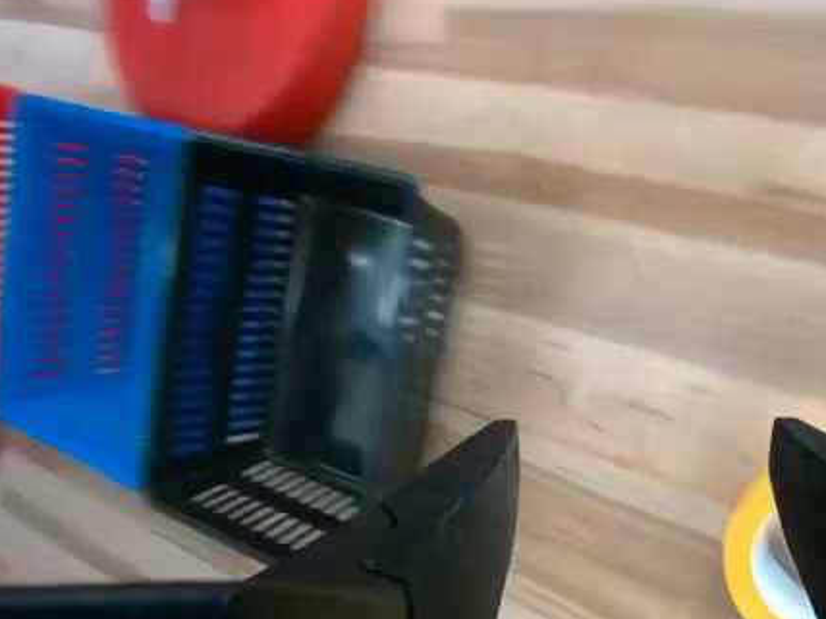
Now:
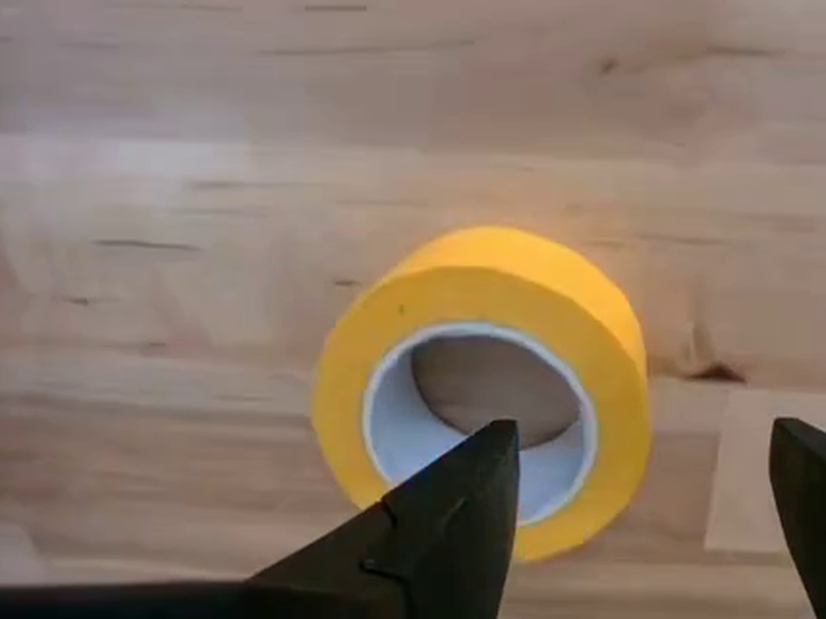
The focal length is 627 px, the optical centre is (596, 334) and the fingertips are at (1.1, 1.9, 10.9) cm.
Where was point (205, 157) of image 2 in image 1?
[697, 372]
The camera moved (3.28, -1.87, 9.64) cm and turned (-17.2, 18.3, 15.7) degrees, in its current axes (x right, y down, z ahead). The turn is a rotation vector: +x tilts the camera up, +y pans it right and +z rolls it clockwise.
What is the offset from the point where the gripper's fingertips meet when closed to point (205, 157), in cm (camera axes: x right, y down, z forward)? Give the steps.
In image 1: (697, 372)
Lens distortion: small
Corrected for the turn = (697, 372) rotated by (17.2, -18.3, -15.7) degrees = (476, 180)
Shift in x = 476 - 205 = 271 px
Pixels from centre = 476 - 596 = -120 px
Depth = (focal length * move right - pixels from centre * move ahead) / shift = (627 * 3.28 - (-120) * 9.64) / 271 = (2056.56 - (-1156.8)) / 271 = 3213.36 / 271 = 11.9 cm
Right of the camera = (x - centre x) * depth / focal length = (205 - 596) * 11.9 / 627 = -7.4 cm
Down from the camera = (y - centre y) * depth / focal length = (157 - 334) * 11.9 / 627 = -3.4 cm
From the fingertips = (right, down, depth) - fingertips = (-7.4, -3.4, 11.9) - (1.1, 1.9, 10.9) = (-8.5, -5.3, 1.0) cm
Between the fingers? no
